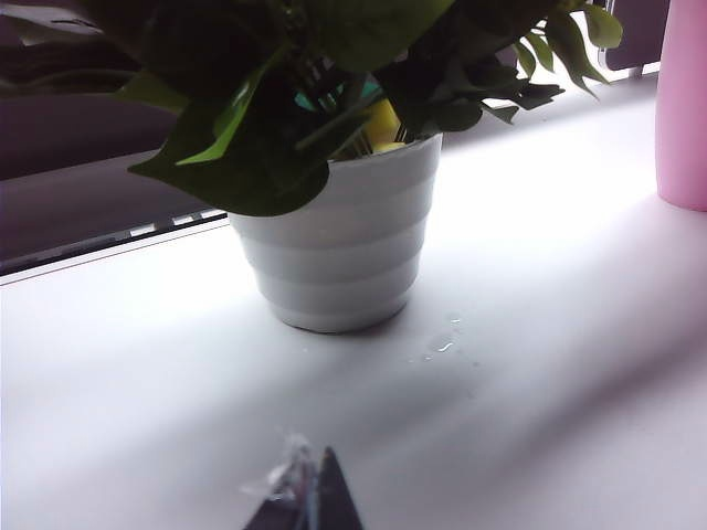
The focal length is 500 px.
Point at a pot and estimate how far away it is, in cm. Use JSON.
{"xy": [344, 254], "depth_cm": 30.1}
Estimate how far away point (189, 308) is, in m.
0.382
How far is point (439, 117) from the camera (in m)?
0.196
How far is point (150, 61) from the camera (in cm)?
18.5
